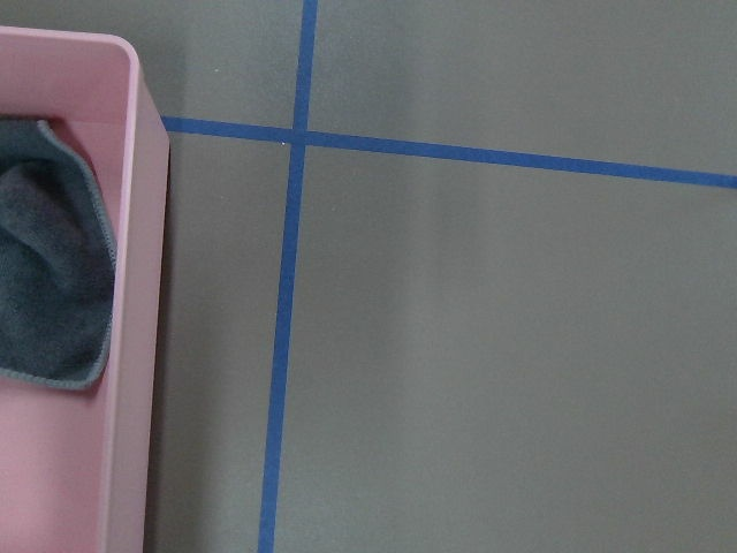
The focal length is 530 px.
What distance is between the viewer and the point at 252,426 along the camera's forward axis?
0.356 m

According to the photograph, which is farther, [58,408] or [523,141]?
[523,141]

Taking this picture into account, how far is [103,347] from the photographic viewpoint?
344 mm

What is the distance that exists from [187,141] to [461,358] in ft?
0.797

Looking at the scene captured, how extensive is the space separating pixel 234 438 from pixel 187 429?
0.031m

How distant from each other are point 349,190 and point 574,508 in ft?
0.906

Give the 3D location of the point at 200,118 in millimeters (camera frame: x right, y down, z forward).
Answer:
(-117, -108, 367)

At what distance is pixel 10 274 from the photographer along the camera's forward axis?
33.0 cm

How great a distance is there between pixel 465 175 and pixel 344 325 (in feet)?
0.456

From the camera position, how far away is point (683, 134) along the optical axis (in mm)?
409

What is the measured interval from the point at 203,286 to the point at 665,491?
0.361 meters

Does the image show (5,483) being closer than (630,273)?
Yes

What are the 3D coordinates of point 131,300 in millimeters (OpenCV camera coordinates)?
(-125, 13, 279)

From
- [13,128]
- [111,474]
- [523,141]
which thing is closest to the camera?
[111,474]

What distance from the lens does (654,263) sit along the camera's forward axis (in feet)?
1.307

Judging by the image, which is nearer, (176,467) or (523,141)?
(176,467)

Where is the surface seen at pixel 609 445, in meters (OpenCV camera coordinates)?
(0.173, 0.123, 0.384)

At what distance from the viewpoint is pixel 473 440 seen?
0.373 meters

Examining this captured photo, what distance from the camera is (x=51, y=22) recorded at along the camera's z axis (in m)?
0.362

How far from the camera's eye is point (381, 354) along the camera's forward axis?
370 mm

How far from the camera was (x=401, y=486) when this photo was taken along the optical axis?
36.5 cm

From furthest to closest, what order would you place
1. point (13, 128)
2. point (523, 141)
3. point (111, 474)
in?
1. point (523, 141)
2. point (13, 128)
3. point (111, 474)

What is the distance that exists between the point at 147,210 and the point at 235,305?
0.289 ft
